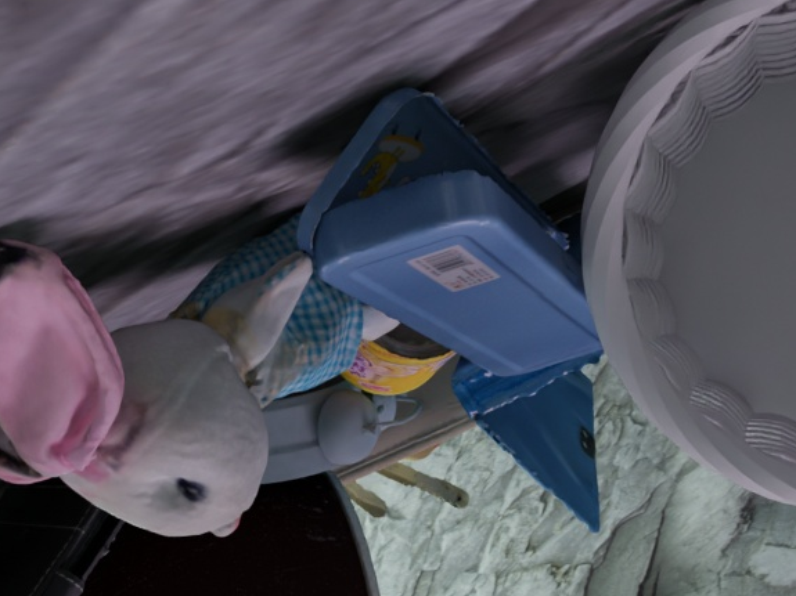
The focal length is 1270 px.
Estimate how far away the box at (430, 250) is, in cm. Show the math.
Endpoints: (370, 113), (599, 353)
Physical size ≈ 12.4 cm
Size in the image = √((599 - 370)² + (353 - 113)²) = 332 px
Distance = focal length × physical size / size in the image = 1270 × 12.4 / 332 = 47.4 cm
